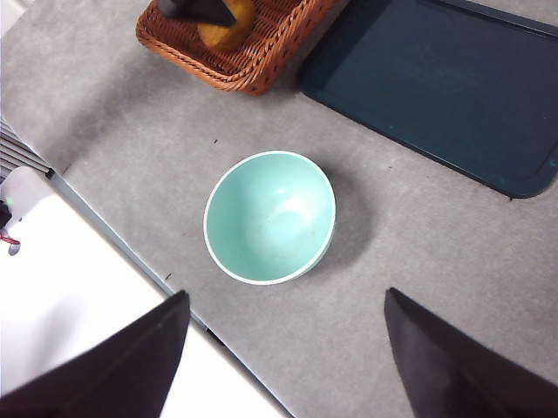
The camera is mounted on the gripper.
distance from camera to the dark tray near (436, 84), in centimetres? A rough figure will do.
38 cm
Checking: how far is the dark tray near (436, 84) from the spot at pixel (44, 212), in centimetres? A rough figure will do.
47 cm
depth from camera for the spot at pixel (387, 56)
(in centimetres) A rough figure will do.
41 cm
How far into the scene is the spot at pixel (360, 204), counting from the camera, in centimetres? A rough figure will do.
37 cm
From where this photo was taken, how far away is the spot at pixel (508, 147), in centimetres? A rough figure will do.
34 cm
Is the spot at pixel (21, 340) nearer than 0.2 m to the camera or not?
No
